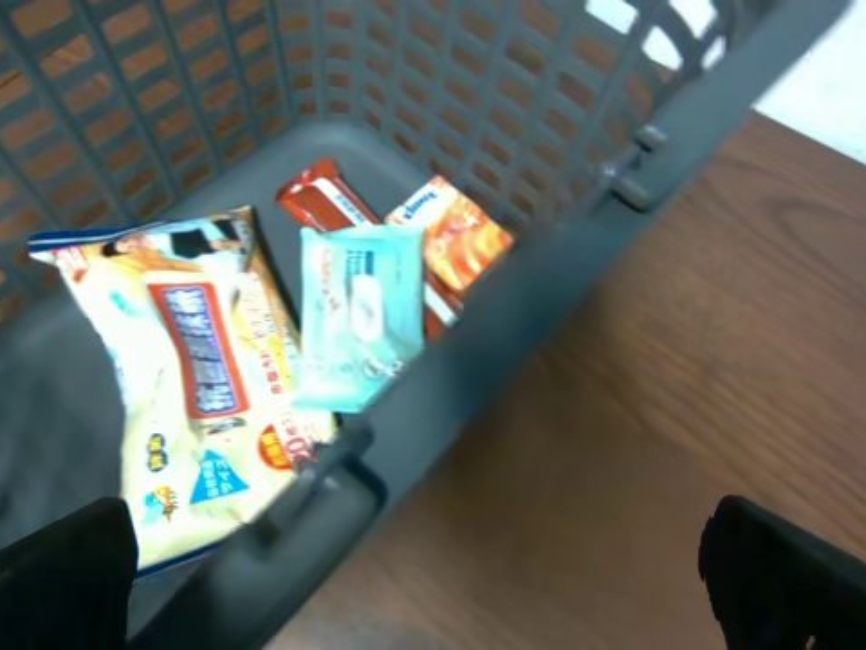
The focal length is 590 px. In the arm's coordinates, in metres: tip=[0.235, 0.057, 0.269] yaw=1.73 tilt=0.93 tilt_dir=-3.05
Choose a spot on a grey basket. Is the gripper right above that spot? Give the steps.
Grey basket: at (47, 114)
Spot straight below the gripper: (364, 597)
Gap right in the image ≈ -0.182 m
Gap up in the image ≈ 0.225 m
Image right, in the arm's axes = (cos(yaw), sin(yaw)) = (cos(1.73), sin(1.73)) = (-0.159, 0.987)
Image up, in the arm's axes = (-sin(yaw), cos(yaw)) = (-0.987, -0.159)
Move = gap right × image right + gap up × image up = -0.182 × (-0.159, 0.987) + 0.225 × (-0.987, -0.159) = (-0.193, -0.215) m
Target = tip + move = (0.235, 0.057) + (-0.193, -0.215) = (0.042, -0.158) m
Length of the move = √((-0.193)² + (-0.215)²) = 0.289 m
Lined up (within 0.02 m)? 0.289 ≥ 0.02, so no
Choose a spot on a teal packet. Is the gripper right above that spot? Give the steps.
Teal packet: at (363, 340)
Spot straight below the gripper: (364, 597)
Gap right in the image ≈ -0.009 m
Gap up in the image ≈ 0.142 m
Image right, in the arm's axes = (cos(yaw), sin(yaw)) = (cos(1.73), sin(1.73)) = (-0.159, 0.987)
Image up, in the arm's axes = (-sin(yaw), cos(yaw)) = (-0.987, -0.159)
Move = gap right × image right + gap up × image up = -0.009 × (-0.159, 0.987) + 0.142 × (-0.987, -0.159) = (-0.139, -0.031) m
Target = tip + move = (0.235, 0.057) + (-0.139, -0.031) = (0.096, 0.026) m
Length of the move = √((-0.139)² + (-0.031)²) = 0.142 m
Lined up (within 0.02 m)? 0.142 ≥ 0.02, so no
